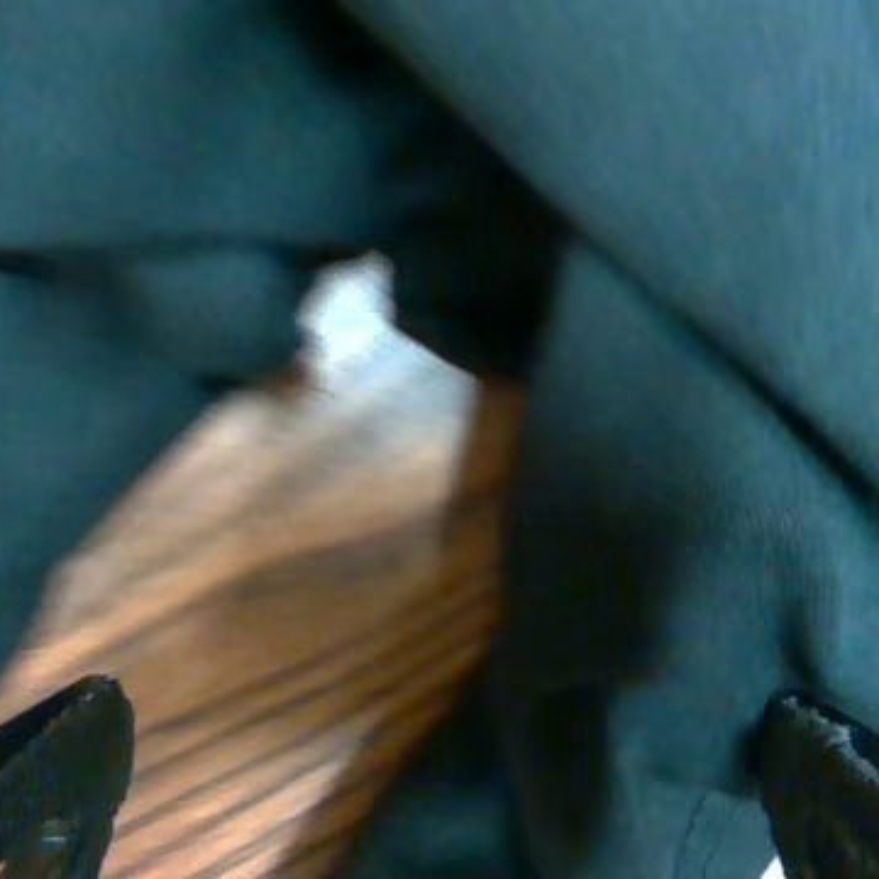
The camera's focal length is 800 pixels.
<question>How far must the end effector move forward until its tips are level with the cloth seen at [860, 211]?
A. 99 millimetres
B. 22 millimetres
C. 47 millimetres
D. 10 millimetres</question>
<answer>B.</answer>
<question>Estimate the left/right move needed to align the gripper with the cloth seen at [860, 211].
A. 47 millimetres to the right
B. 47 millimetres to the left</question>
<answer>A.</answer>
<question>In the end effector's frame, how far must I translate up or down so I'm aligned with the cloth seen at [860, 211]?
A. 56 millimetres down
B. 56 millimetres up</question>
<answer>B.</answer>
